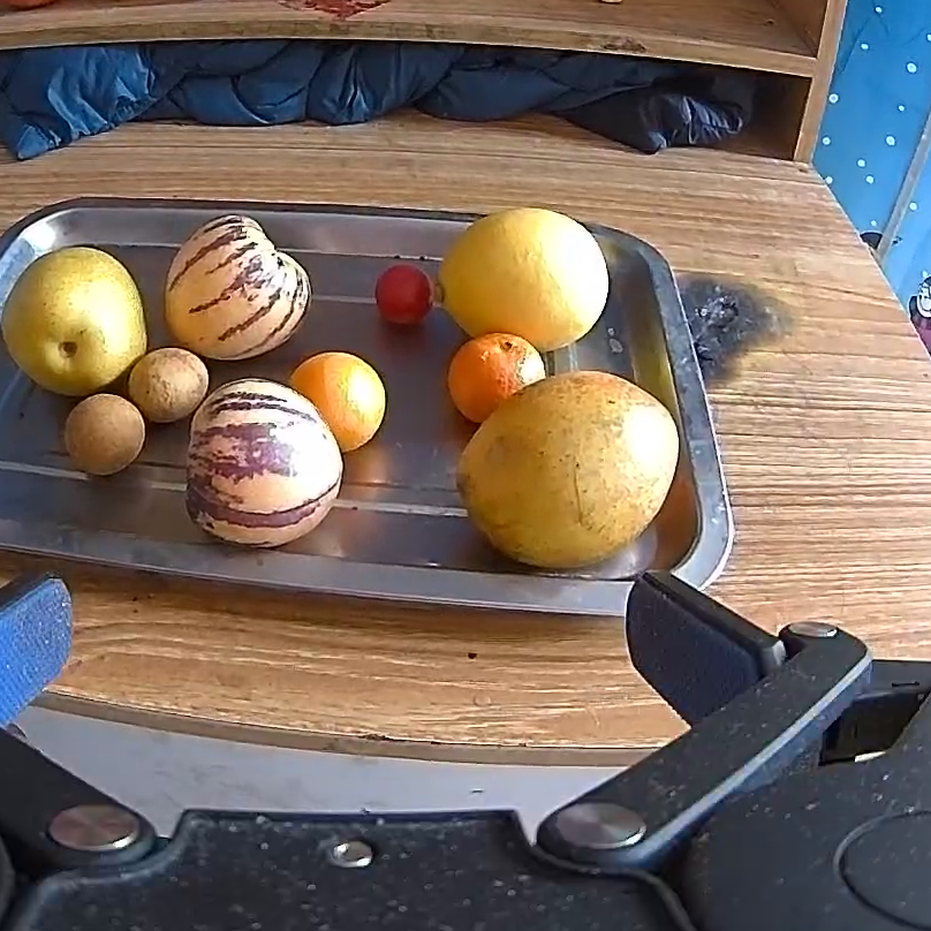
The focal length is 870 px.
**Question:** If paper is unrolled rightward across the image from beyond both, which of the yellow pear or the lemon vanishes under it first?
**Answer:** the yellow pear

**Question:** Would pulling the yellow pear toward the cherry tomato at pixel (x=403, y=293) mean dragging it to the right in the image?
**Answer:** yes

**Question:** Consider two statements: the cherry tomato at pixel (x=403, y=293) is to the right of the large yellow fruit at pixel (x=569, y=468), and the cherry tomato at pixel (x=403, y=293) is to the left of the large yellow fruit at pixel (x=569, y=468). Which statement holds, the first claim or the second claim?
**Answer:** the second claim

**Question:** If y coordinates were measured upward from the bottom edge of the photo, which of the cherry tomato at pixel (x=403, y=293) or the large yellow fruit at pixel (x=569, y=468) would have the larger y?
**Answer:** the cherry tomato

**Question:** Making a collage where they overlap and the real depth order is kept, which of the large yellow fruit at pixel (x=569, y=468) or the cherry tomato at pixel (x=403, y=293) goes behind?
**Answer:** the cherry tomato

